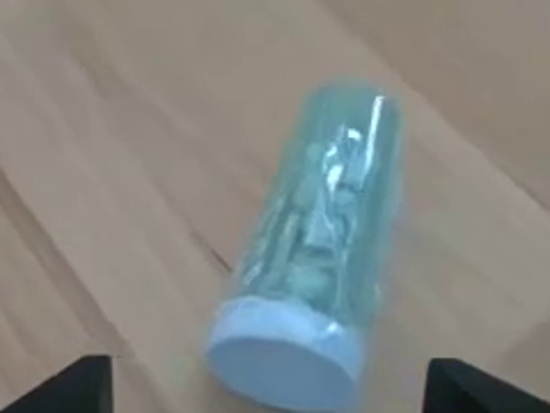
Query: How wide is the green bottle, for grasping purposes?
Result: 2.4 cm.
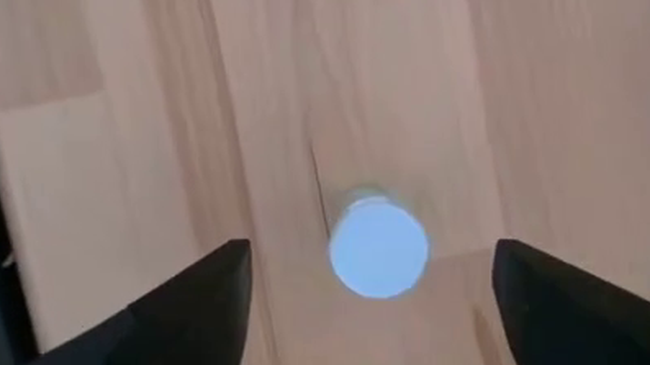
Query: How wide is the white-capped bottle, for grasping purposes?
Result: 2.7 cm.
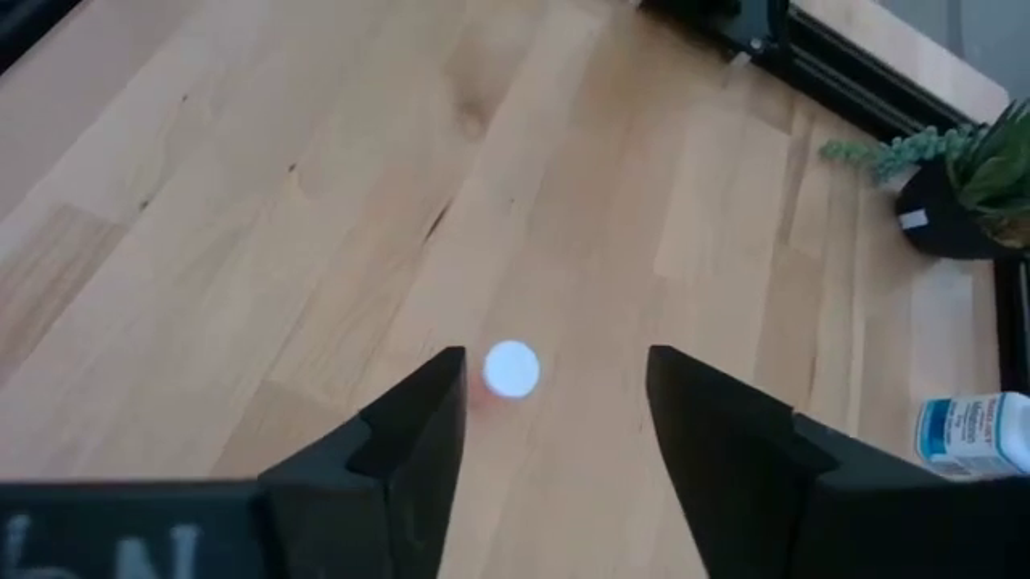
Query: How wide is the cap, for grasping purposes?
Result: 2.8 cm.
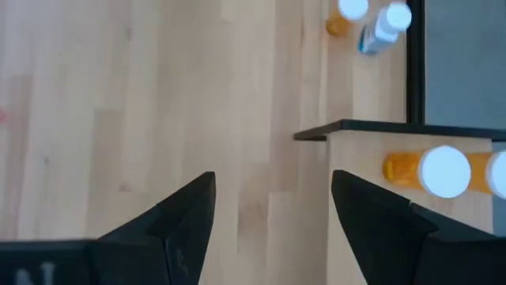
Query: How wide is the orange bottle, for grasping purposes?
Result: 3.5 cm.
